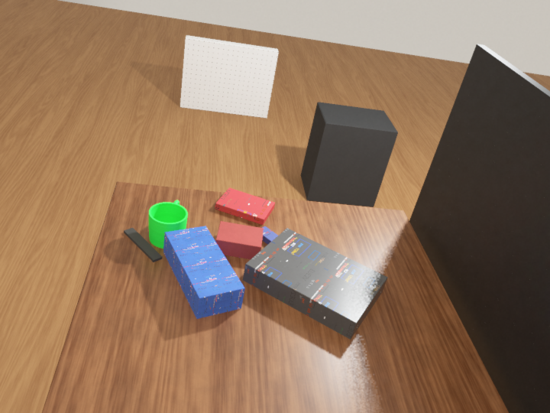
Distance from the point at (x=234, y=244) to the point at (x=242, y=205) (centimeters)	19 centimeters
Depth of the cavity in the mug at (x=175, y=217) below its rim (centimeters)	6 centimeters
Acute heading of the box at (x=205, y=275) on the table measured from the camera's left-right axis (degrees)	63 deg
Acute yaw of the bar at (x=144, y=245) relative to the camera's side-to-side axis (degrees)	47 deg
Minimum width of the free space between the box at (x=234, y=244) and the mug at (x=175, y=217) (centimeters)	7 centimeters
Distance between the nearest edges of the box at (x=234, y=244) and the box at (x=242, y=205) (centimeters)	7 centimeters
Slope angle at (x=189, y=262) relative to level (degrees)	0 deg
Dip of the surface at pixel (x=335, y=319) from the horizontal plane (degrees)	90 deg
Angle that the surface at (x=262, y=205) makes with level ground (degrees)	0 deg
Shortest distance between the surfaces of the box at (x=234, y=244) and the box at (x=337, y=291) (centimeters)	1 centimeter
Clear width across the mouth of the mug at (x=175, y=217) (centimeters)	8 centimeters
